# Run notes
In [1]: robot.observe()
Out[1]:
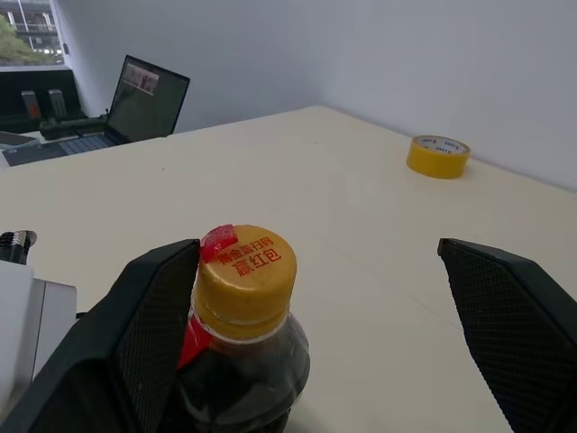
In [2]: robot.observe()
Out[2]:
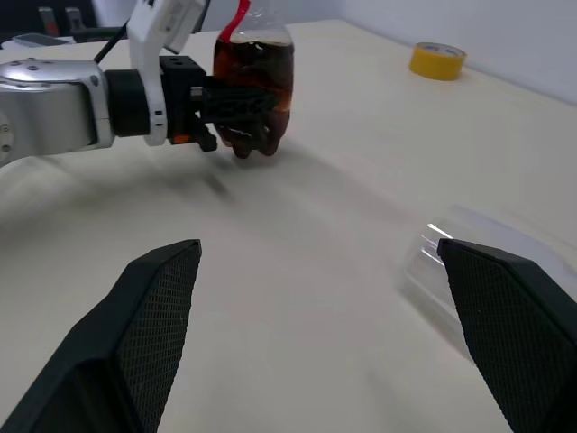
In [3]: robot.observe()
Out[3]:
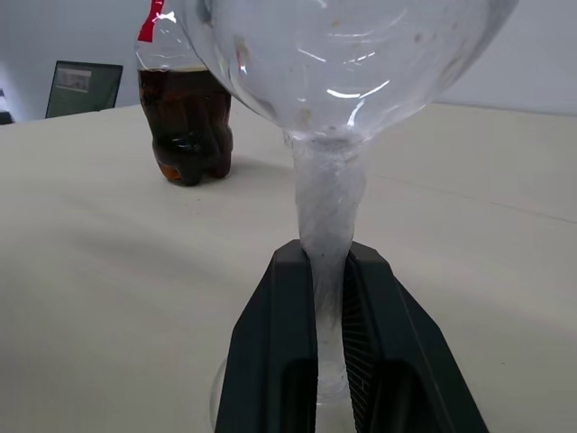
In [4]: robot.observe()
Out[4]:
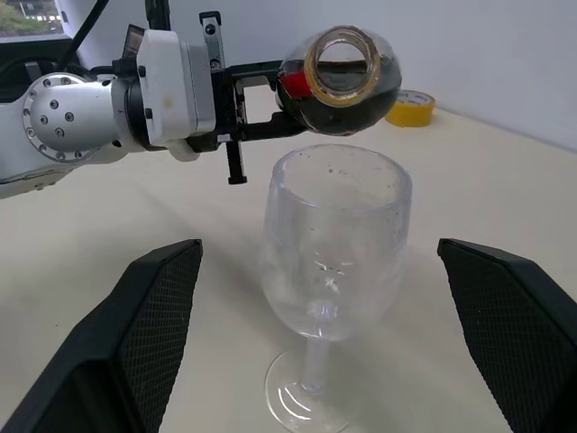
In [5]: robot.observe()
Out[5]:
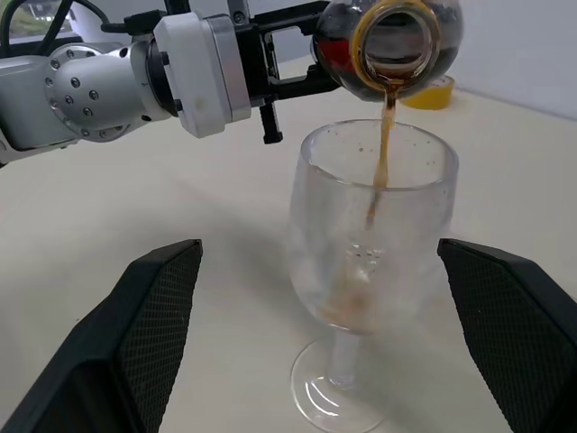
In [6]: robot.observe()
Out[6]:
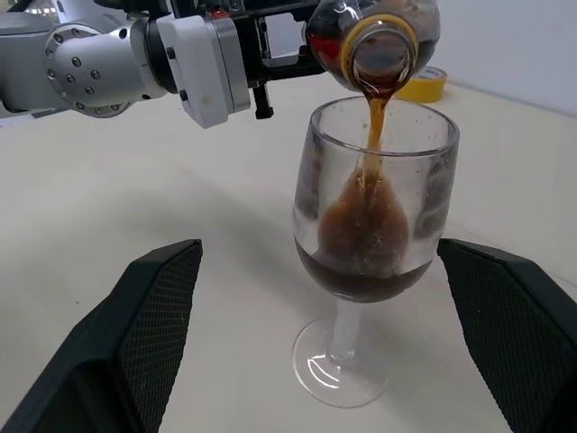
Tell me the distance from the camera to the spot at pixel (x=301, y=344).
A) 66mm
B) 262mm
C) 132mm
B
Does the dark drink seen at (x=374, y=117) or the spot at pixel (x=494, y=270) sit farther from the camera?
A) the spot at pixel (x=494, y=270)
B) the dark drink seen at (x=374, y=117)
B
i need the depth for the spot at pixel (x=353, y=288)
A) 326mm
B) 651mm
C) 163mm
C
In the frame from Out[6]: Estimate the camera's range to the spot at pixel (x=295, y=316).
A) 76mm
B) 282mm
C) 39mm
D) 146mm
B
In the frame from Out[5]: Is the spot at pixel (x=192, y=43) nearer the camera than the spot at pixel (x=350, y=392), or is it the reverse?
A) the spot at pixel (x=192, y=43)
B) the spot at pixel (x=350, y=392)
A
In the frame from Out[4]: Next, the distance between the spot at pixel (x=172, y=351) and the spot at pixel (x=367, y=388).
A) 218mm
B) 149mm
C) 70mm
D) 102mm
A
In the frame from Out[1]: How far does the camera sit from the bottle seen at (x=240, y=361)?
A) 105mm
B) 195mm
A
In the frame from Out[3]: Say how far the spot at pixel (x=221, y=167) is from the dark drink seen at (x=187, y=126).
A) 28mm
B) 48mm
B
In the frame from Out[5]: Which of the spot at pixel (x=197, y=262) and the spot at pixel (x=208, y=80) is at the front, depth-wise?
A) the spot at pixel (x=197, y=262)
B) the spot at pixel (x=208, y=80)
A
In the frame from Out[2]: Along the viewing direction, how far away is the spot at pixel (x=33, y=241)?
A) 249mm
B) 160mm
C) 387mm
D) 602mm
A
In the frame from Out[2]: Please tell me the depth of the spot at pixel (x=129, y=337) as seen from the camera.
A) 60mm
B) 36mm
A
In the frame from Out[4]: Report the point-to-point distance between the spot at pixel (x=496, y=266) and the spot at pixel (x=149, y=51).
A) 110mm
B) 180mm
B
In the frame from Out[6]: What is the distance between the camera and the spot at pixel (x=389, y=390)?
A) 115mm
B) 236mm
B
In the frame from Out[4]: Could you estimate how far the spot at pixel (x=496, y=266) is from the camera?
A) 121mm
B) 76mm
B
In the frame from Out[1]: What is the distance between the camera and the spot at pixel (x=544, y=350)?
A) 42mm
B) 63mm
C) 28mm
B
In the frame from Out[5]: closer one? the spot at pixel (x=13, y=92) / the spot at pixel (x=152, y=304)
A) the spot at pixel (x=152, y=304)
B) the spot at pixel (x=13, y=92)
A
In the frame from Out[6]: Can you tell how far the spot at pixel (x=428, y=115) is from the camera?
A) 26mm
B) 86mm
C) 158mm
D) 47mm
C
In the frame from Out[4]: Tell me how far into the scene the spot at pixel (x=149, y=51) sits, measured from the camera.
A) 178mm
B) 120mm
A
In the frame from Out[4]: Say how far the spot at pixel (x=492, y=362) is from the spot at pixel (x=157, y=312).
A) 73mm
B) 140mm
A
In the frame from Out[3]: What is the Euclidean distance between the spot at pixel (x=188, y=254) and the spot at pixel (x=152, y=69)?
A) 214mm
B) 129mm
B
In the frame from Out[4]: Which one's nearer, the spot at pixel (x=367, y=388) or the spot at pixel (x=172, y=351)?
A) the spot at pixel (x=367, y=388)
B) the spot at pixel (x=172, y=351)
B
